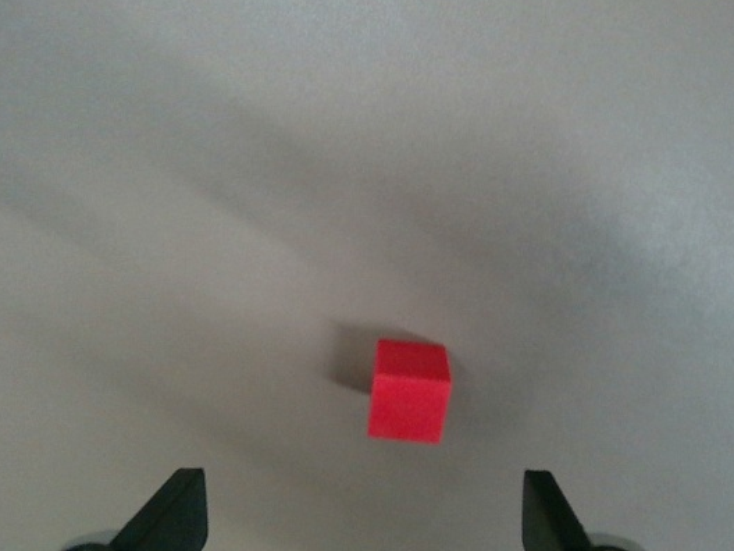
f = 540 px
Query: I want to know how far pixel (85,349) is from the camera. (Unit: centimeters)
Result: 27.2
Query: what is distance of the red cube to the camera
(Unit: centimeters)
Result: 23.1
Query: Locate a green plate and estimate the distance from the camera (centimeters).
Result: Not visible
